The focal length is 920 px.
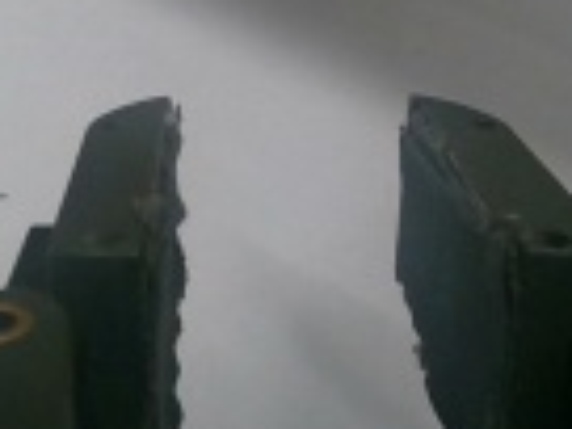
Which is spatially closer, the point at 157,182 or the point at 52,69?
the point at 157,182

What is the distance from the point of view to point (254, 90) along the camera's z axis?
155 millimetres

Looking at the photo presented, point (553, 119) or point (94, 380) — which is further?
point (553, 119)

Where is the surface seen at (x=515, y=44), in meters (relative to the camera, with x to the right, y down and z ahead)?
(0.039, -0.029, 0.157)

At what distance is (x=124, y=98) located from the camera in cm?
15.4

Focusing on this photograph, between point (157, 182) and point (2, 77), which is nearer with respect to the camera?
point (157, 182)

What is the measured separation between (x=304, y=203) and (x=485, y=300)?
0.220 ft

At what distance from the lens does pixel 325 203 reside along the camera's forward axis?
144 mm

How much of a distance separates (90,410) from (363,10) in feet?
0.34

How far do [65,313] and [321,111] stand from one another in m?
0.09

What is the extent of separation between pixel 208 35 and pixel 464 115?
2.85 inches

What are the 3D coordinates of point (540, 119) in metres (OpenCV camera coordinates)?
(0.041, -0.016, 0.150)

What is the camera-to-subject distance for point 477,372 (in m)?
0.08

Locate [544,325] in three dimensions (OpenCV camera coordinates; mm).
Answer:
(20, 9, 76)

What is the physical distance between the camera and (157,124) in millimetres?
99

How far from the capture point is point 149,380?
7.7 centimetres

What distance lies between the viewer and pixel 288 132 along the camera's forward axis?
15.0 centimetres

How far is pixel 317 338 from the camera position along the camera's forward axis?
0.441 ft

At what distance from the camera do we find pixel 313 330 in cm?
13.5

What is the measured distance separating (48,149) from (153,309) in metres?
0.08

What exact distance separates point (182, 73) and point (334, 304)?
4.9 cm
